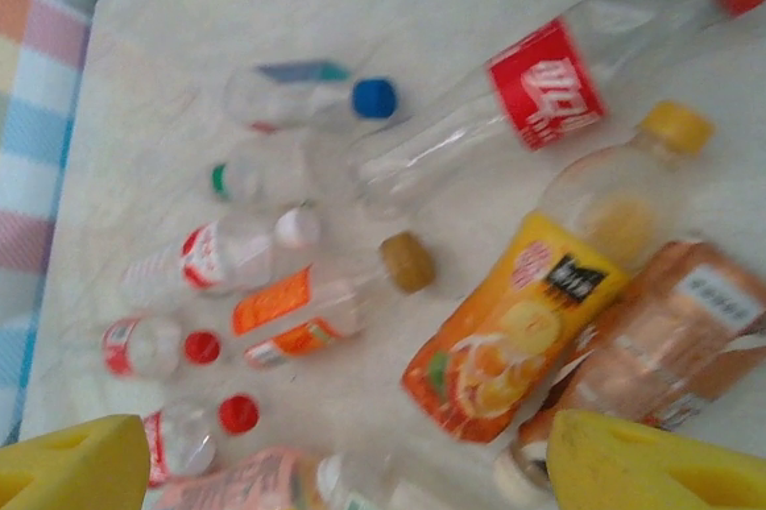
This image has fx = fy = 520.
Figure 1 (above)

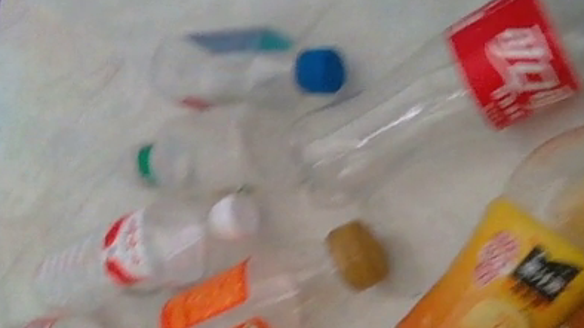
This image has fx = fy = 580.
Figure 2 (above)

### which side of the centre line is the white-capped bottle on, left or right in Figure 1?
Left

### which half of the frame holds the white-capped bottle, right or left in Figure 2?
Left

